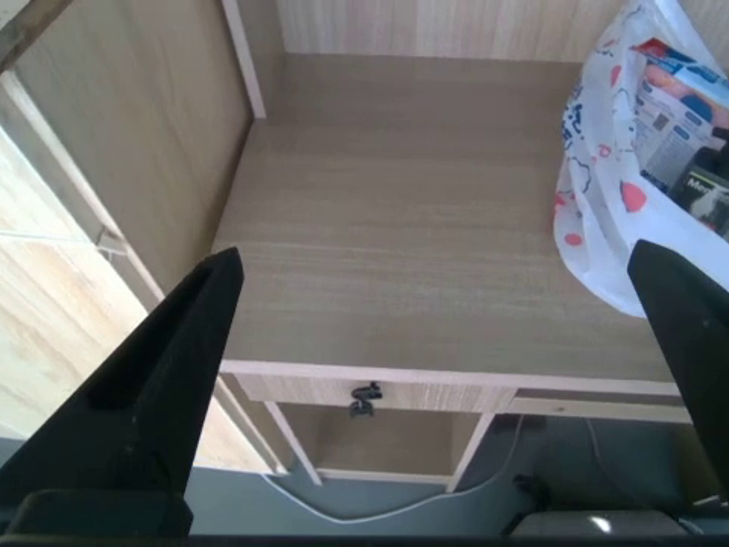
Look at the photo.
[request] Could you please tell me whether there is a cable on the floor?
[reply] Yes, a pale cable runs along the floor.
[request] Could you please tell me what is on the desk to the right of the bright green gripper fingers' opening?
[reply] The gripper fingers are actually black rather than bright green, and a white plastic bag with printed packages in it is on the right side of the desk.
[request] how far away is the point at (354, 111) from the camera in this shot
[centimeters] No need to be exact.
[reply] 63 centimeters
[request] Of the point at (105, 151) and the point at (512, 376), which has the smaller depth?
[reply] the point at (105, 151)
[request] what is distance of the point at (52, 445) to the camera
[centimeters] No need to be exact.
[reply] 8 centimeters
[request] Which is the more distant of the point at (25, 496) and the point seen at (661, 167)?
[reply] the point seen at (661, 167)
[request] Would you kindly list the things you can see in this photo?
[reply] I can see a wooden desk with a drawer and an open compartment, a white plastic bag with packaged items in it, a wooden panel on the left, a cable on the floor, and two black gripper fingers.
